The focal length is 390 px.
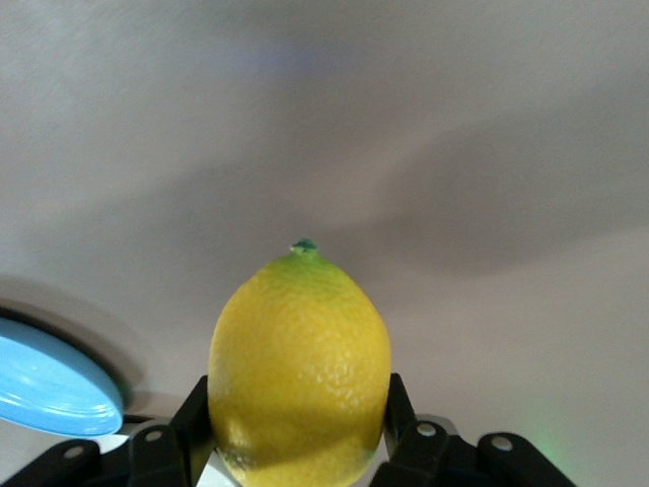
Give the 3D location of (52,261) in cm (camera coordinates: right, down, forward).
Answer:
(-19.6, 1.2, 27.8)

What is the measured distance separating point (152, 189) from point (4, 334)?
0.211m

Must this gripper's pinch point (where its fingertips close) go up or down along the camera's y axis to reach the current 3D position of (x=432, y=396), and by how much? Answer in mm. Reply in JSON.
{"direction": "down", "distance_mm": 59}

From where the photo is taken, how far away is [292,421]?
4.43 inches

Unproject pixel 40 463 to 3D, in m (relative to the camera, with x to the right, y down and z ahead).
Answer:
(-0.073, 0.055, 0.099)

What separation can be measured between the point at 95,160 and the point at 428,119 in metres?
0.175

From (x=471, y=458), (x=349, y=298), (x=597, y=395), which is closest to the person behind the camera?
(x=471, y=458)

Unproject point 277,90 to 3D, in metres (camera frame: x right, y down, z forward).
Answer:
(-0.021, -0.067, 0.169)

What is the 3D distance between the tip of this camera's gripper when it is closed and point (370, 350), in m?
0.054

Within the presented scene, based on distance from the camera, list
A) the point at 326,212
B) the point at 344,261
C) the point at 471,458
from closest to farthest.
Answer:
the point at 471,458 < the point at 326,212 < the point at 344,261

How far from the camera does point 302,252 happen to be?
0.142 m

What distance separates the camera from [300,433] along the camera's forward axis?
113 mm

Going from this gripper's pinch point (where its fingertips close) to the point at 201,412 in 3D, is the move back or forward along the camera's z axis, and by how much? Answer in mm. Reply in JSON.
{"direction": "back", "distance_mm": 35}

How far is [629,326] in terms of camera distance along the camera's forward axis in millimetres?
224

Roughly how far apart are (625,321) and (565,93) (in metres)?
0.147

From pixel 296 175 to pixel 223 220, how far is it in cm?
5.7

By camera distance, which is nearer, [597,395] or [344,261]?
[344,261]

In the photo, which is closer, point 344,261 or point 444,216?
point 444,216

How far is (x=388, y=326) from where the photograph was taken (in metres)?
0.261

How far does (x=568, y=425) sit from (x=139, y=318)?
1.132 ft

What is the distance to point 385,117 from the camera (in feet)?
0.557

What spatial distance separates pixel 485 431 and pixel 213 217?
285mm

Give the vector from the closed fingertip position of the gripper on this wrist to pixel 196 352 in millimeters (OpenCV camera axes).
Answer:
(-98, 30, 162)

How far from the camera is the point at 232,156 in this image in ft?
0.641

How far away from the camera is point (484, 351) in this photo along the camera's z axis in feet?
0.857

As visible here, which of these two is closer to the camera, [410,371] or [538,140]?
[538,140]

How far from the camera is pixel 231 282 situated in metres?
0.259
